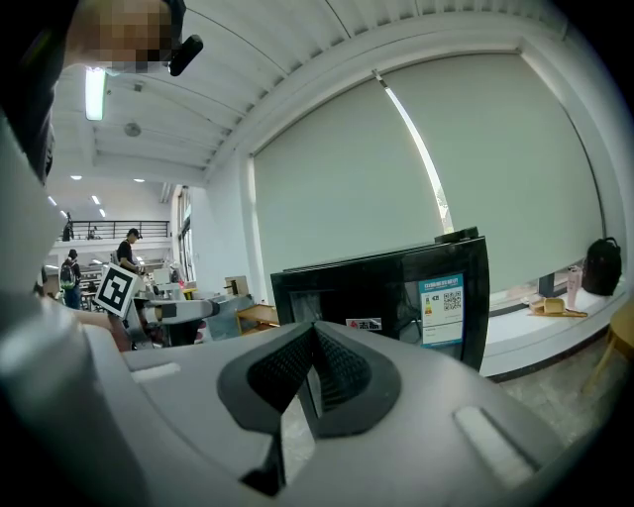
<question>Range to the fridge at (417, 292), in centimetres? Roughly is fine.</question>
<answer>18</answer>
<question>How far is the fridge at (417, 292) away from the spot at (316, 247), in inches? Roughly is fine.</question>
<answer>42</answer>
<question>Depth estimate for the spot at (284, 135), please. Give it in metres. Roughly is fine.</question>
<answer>1.36</answer>
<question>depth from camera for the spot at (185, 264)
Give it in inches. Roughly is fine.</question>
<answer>159</answer>
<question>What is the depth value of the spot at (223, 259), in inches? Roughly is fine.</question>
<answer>70</answer>
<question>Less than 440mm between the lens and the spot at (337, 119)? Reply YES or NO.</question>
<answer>NO</answer>
